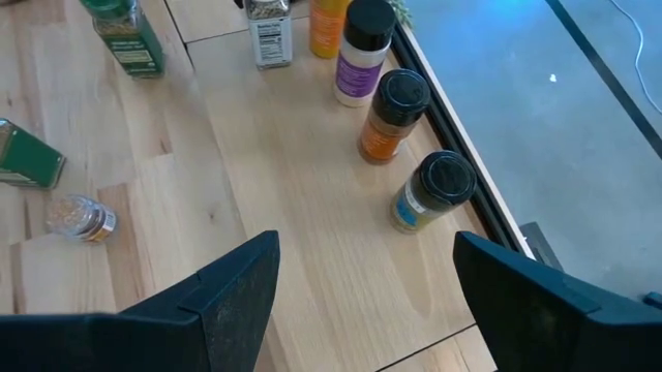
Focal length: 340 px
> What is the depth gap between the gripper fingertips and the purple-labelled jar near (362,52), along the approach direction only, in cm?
About 23.2cm along the axis.
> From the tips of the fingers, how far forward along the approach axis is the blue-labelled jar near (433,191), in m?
Roughly 0.134m ahead of the tips.
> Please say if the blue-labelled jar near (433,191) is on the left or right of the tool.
right
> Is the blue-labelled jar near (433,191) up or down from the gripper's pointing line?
For pointing at the blue-labelled jar near (433,191), the required vertical shift in the end effector's frame is down.
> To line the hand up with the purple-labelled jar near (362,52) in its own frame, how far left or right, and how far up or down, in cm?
Move the gripper 1.2cm to the right and 6.4cm up.
